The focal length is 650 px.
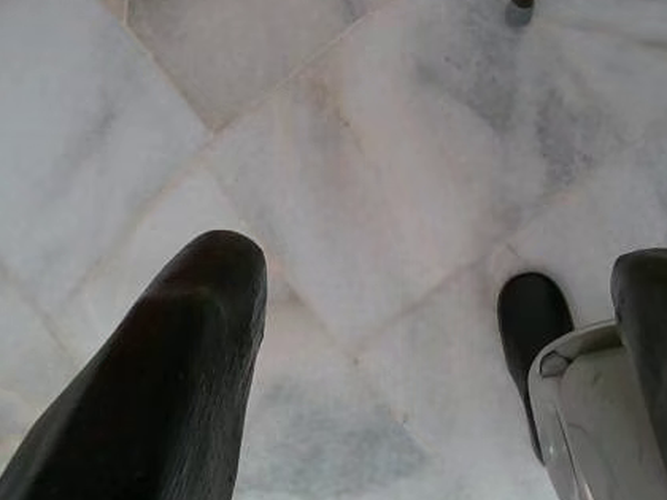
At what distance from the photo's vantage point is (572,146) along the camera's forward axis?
608 mm

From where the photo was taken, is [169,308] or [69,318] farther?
[69,318]

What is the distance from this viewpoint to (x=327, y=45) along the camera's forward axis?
66.1 centimetres

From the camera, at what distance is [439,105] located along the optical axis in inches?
25.04

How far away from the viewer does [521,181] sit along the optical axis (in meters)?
0.619

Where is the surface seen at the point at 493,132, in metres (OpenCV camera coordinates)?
(0.157, -0.116, 0.625)

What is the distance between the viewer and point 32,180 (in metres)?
0.745

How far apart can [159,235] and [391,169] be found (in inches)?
10.17

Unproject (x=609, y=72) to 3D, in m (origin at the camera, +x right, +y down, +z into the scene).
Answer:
(0.266, -0.172, 0.599)

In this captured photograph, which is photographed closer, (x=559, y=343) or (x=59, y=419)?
(x=59, y=419)

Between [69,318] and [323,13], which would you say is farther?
[69,318]

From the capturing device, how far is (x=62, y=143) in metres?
0.735

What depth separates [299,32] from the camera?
667 mm

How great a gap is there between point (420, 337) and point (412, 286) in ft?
0.167

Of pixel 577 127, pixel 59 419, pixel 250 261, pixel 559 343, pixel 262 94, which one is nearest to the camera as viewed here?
pixel 59 419

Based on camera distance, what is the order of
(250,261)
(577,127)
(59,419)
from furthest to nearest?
(577,127) → (250,261) → (59,419)

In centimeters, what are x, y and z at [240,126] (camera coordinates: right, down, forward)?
(-9.7, -13.0, 68.5)

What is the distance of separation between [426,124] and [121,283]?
0.367 metres

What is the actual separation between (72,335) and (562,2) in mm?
622

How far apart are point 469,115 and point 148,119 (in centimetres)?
34.1

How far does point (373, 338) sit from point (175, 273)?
0.576 m

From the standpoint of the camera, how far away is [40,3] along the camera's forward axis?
2.426 ft

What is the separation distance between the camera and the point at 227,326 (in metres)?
0.081
